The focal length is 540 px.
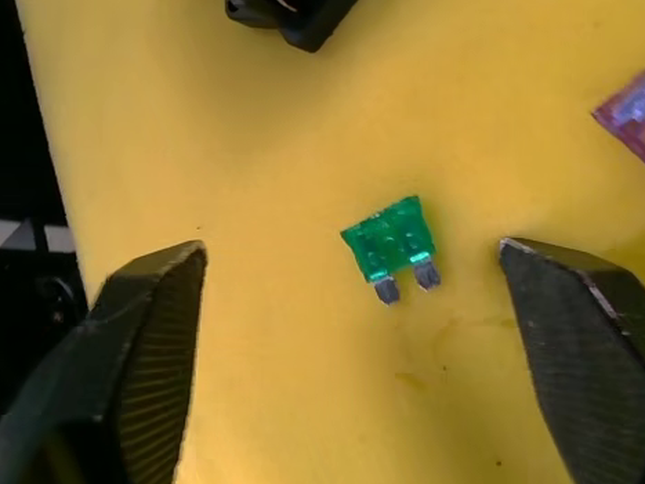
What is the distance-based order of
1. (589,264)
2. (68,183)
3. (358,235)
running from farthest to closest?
(68,183) → (358,235) → (589,264)

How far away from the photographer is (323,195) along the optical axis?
4.97 inches

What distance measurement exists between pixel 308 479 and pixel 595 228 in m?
0.082

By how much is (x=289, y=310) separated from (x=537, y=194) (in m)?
0.063

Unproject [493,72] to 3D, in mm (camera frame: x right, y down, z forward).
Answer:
(33, -33, 104)

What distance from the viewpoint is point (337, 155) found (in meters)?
0.124

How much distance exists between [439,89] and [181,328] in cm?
7.0

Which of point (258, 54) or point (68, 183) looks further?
point (68, 183)

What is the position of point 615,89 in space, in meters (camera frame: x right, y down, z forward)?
(0.050, -0.026, 0.091)

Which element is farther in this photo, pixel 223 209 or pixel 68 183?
pixel 68 183

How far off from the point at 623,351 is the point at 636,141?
0.128 ft

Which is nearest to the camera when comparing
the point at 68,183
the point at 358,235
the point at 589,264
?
the point at 589,264

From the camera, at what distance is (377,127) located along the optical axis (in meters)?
0.119

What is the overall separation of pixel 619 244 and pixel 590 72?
0.031 metres

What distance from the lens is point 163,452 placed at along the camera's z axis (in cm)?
7.4

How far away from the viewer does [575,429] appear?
79 millimetres

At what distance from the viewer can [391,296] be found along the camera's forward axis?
11.3 cm

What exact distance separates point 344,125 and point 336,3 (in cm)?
2.8

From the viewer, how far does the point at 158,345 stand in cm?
7.2

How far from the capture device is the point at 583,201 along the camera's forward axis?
92mm

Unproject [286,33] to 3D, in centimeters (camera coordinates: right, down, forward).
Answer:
(-0.9, -5.0, 12.7)

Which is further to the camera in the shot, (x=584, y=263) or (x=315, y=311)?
(x=315, y=311)

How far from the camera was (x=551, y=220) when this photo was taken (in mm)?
96
